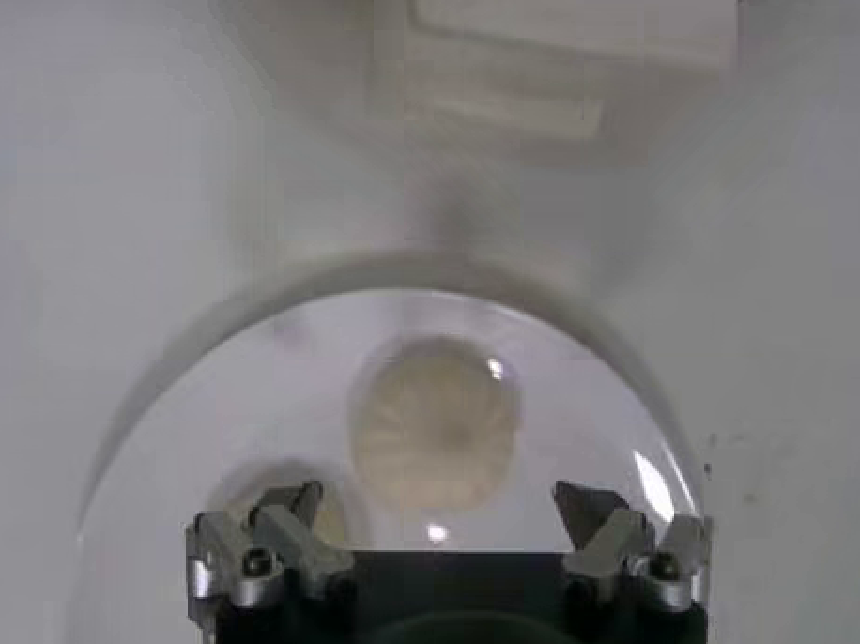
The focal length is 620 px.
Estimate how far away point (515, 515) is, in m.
0.32
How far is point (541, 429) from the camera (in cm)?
31.6
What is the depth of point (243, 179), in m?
0.31
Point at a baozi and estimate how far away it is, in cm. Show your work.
Pixel: (438, 423)
Edges: (435, 338), (435, 511)
Span in pixels = 511 - 338 = 173 px
Actual span ≈ 8.8 cm
Depth = focal length · actual span / span in pixels = 620 · 8.8 / 173 = 31.5 cm
